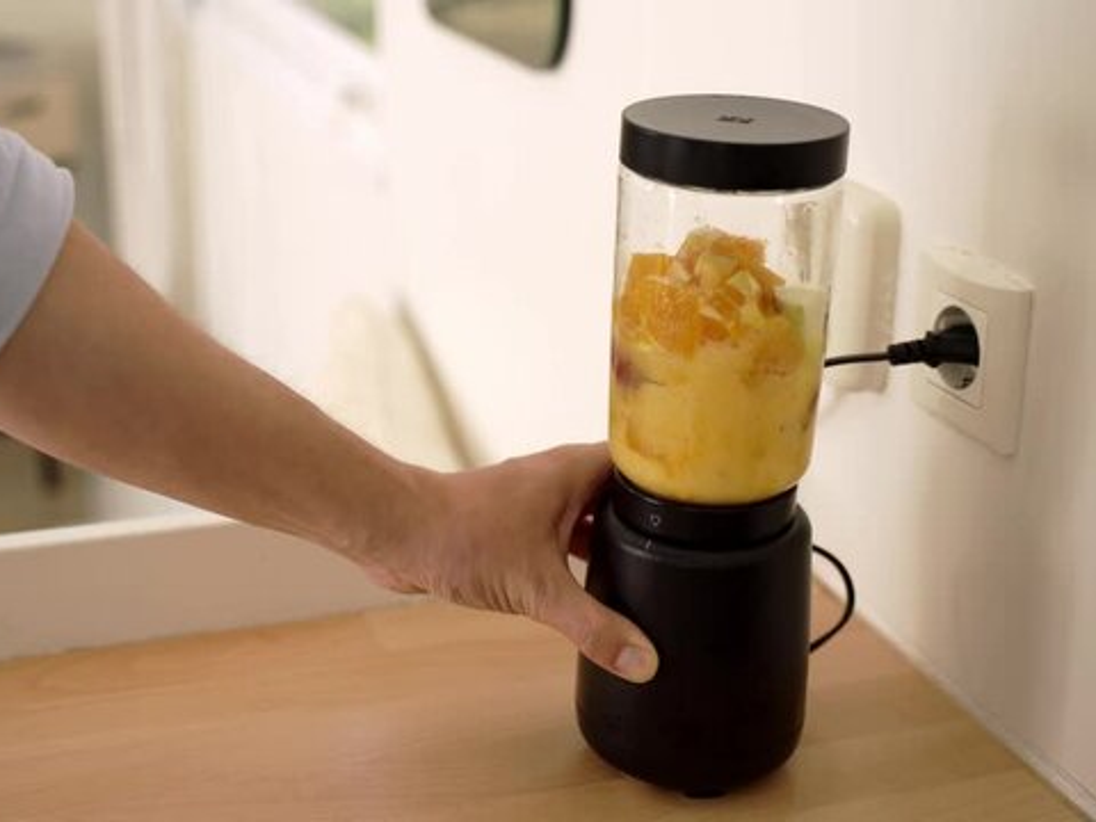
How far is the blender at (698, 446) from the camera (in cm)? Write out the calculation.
Edges: (760, 94), (703, 798)
Actual size: about 35.1 cm
Size in pixels = sqrt((760 - 703)^2 + (798 - 94)^2) = 706 px
Focal length: about 1560 px
Distance = focal length * actual size / size in pixels = 1560 * 35.1 / 706 = 77.6 cm
